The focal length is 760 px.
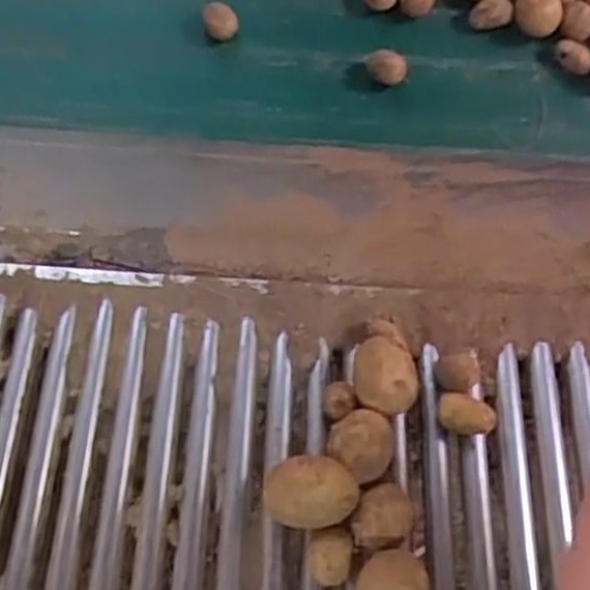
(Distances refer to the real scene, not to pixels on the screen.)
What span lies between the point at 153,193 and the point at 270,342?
192 millimetres

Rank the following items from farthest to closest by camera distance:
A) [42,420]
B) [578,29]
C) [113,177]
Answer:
1. [578,29]
2. [113,177]
3. [42,420]

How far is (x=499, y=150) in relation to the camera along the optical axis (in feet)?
2.48

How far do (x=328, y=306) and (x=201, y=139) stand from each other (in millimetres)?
296

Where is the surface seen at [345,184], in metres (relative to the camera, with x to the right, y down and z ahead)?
(0.046, -0.100, 0.688)

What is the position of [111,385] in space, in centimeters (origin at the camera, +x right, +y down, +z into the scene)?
(-12.7, 6.3, 52.3)

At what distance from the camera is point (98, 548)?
474 millimetres

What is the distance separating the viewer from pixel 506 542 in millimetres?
493

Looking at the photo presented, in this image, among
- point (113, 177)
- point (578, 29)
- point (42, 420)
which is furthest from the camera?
point (578, 29)

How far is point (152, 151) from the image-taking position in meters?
0.73

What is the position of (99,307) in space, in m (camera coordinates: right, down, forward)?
(-0.141, 0.009, 0.544)

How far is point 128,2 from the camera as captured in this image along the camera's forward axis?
0.85 m

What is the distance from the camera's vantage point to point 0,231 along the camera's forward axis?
0.59 metres

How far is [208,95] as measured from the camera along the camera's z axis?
0.78 m

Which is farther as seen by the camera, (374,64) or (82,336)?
(374,64)

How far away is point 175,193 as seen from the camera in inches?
25.43

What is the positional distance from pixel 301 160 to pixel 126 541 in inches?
15.34

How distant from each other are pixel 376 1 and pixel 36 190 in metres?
0.42

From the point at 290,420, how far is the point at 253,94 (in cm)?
40.5

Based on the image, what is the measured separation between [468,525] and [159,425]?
21.2 cm

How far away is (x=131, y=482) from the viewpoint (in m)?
0.49

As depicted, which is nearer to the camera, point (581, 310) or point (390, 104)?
point (581, 310)

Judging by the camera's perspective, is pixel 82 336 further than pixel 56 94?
No
